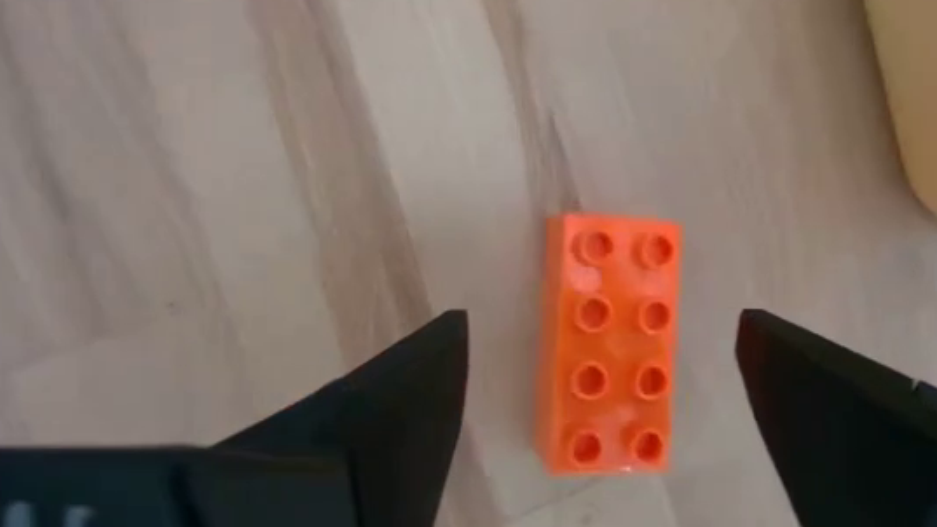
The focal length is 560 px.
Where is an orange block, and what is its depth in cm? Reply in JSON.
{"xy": [609, 294], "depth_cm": 13.7}
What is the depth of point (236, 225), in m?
0.134
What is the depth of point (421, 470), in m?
0.078
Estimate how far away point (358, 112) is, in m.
0.143
